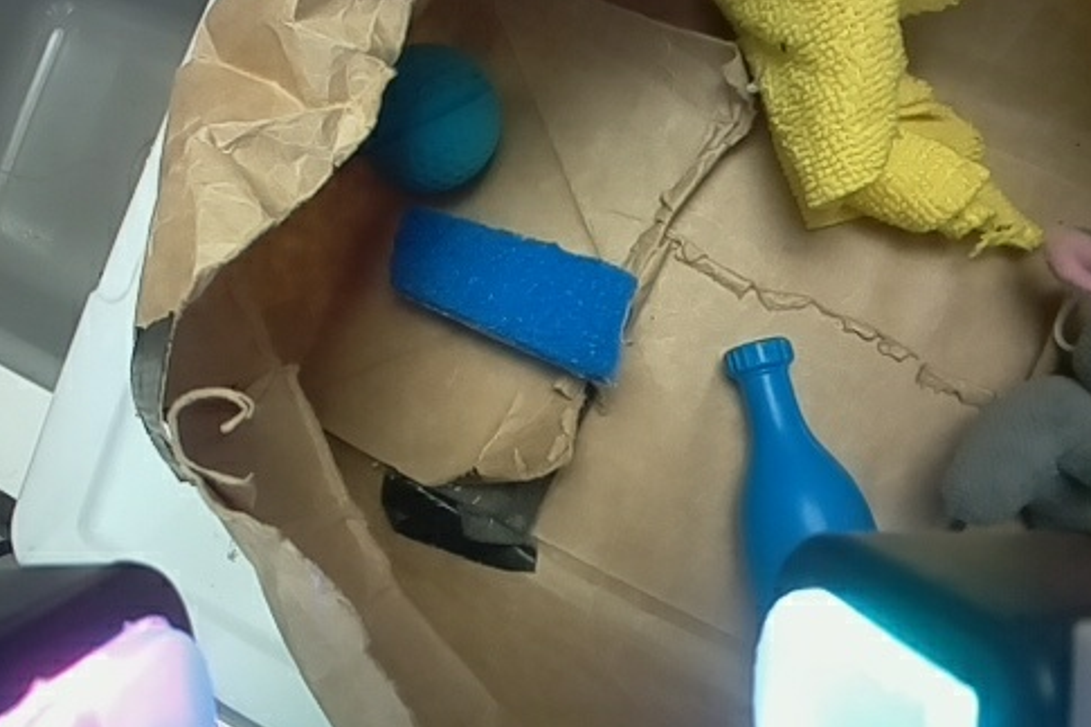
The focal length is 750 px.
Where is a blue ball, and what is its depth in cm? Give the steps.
Location: (433, 142)
Edge pixels: (407, 191), (468, 58)
Span in pixels = sqrt((468 - 407)^2 + (191 - 58)^2) = 146 px
Actual span: about 3.9 cm
Depth = focal length * actual span / span in pixels = 750 * 3.9 / 146 = 20.0 cm
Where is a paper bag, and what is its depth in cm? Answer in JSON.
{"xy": [628, 86], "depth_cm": 20.8}
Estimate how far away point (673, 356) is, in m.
0.204
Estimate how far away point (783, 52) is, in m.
0.167
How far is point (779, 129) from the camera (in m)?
0.174
